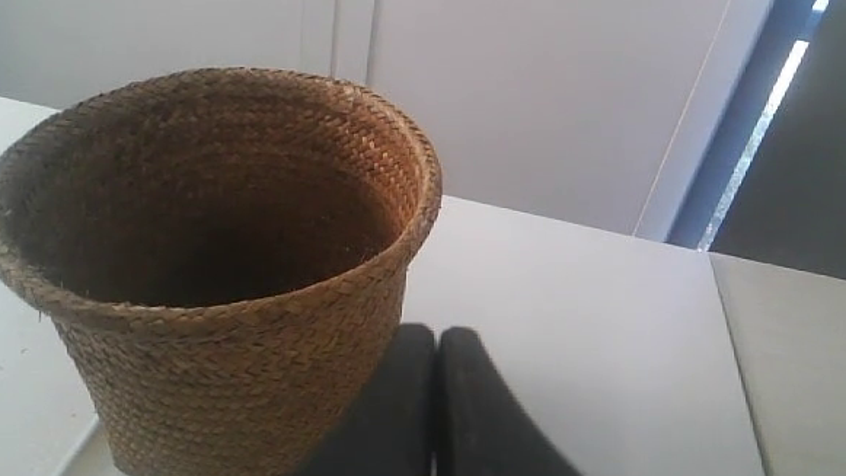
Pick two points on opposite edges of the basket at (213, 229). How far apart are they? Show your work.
Physical span ≈ 24.5 cm
Edges: (73, 359), (424, 137)
Apparent span = √((424 - 73)² + (359 - 137)²) = 415 px
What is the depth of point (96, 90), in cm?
130.6
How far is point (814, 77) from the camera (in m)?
1.035
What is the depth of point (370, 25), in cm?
117.0
